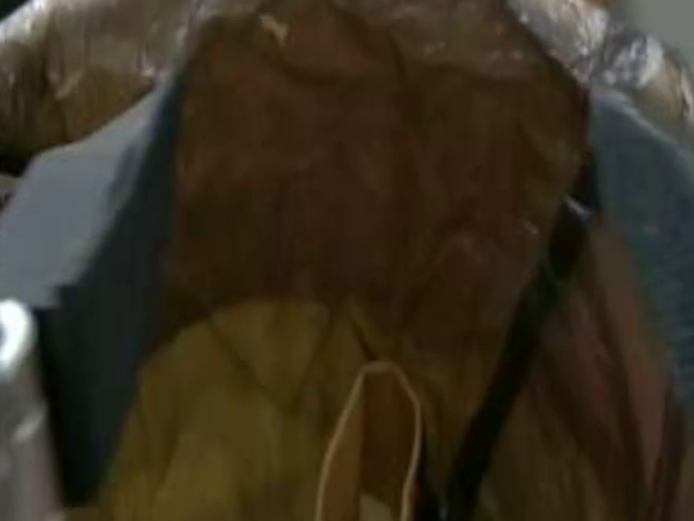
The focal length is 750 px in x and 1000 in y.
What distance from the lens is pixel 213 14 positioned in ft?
0.69

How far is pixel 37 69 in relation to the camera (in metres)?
0.19

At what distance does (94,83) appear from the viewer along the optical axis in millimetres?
203

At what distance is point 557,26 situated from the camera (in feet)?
0.66

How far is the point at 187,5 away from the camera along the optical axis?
206mm

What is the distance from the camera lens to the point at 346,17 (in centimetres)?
21.8

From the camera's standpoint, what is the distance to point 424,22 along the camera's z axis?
21.4 cm

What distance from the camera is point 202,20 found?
0.685 feet
